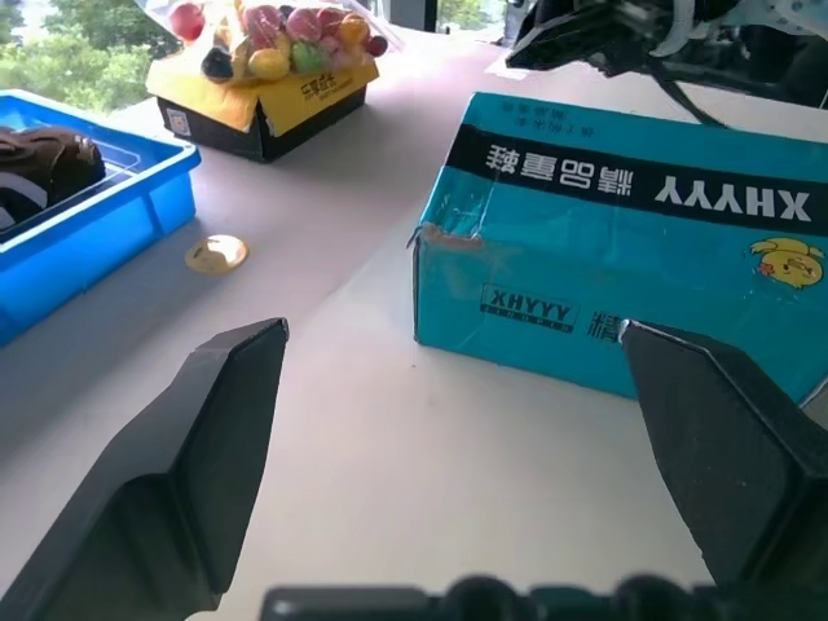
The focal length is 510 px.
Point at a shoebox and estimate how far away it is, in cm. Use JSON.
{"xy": [633, 259], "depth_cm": 24.2}
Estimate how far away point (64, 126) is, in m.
0.36
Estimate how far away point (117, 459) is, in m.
0.06
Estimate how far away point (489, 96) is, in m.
0.31
